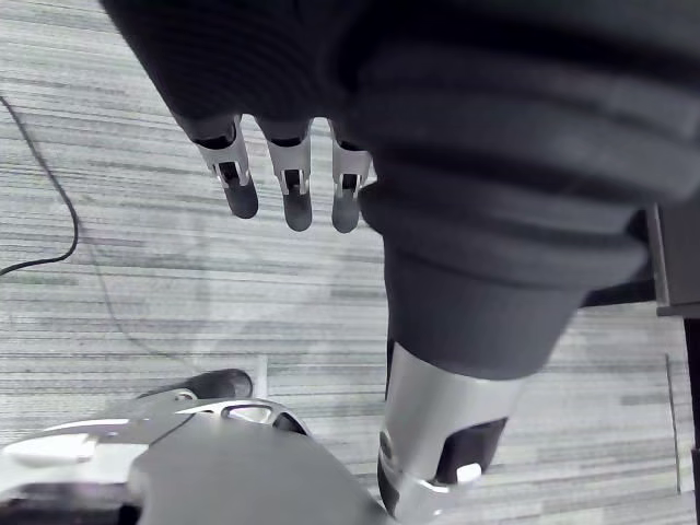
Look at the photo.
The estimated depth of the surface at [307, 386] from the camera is 58.8 cm.
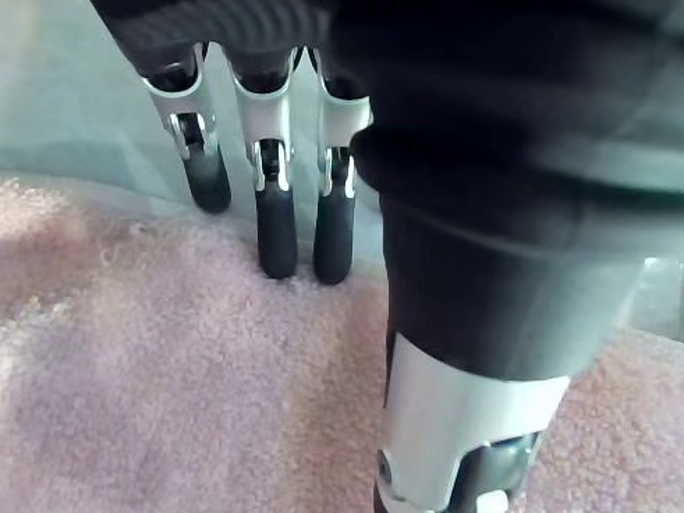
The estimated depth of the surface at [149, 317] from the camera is 15.3 cm.
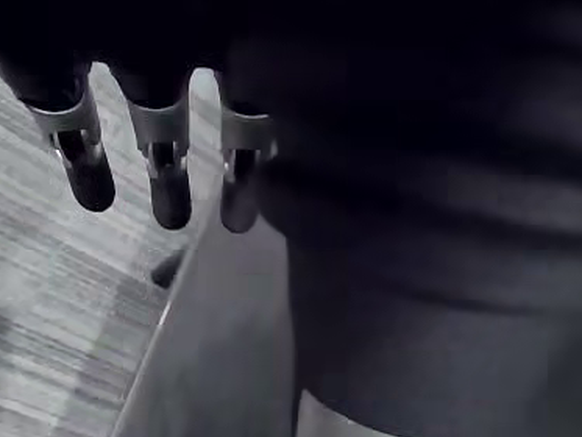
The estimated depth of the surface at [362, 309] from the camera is 6.7 cm.
